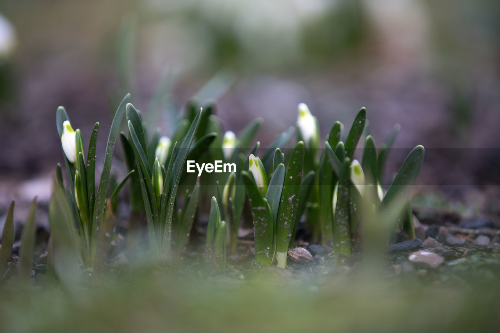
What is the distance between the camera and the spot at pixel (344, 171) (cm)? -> 26.4 cm
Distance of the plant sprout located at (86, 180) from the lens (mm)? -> 271 mm
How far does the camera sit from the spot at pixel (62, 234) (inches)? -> 9.3 in
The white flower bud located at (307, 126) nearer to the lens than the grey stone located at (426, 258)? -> no
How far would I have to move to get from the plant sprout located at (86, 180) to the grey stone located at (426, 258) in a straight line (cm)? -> 18.5 cm
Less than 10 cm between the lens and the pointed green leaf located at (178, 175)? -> no
